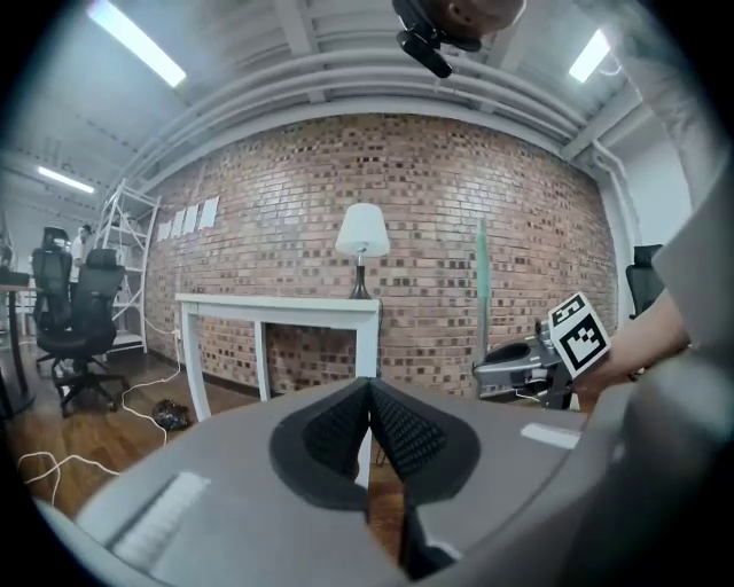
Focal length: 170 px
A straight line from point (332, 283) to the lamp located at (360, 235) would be 543 mm long.
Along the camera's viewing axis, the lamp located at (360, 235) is 570 mm out.
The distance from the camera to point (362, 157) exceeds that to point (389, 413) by 1000 mm.
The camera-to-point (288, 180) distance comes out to 1110 mm.
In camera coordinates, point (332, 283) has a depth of 1059 mm.
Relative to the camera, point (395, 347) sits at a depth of 1019 mm.
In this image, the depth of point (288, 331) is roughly 1059 mm.
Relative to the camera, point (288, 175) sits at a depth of 1112 mm.
